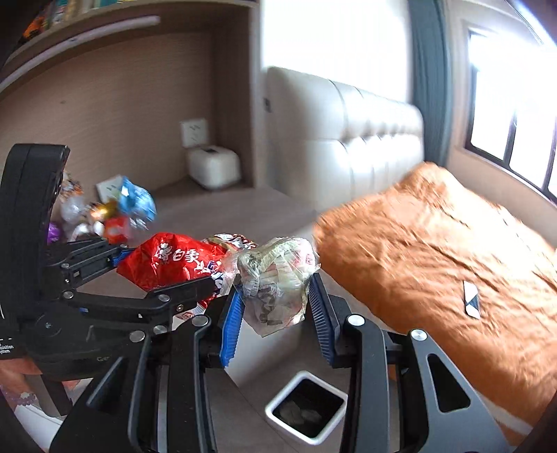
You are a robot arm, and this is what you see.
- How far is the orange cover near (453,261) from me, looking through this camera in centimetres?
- 67.5cm
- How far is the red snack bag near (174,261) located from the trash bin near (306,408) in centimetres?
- 86.8cm
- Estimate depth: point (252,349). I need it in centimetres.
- 58.3cm
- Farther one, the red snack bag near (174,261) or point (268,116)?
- point (268,116)
